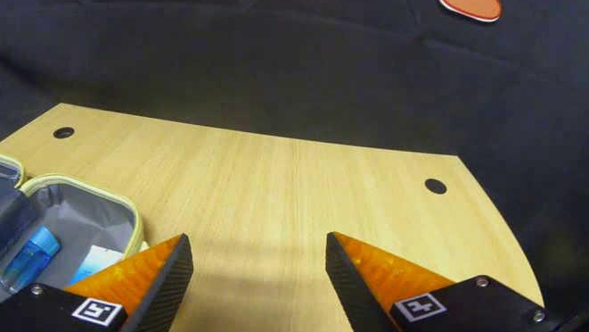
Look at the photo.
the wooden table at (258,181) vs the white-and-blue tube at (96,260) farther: wooden table
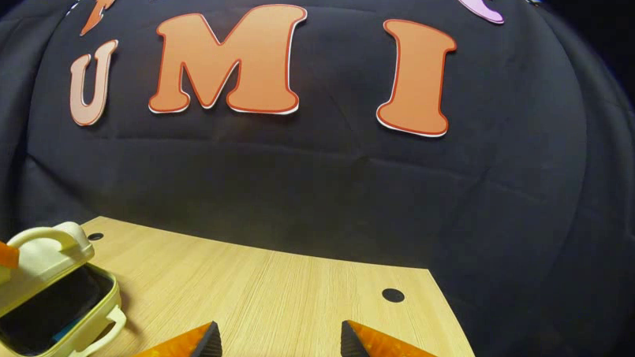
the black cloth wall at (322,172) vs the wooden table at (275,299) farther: black cloth wall
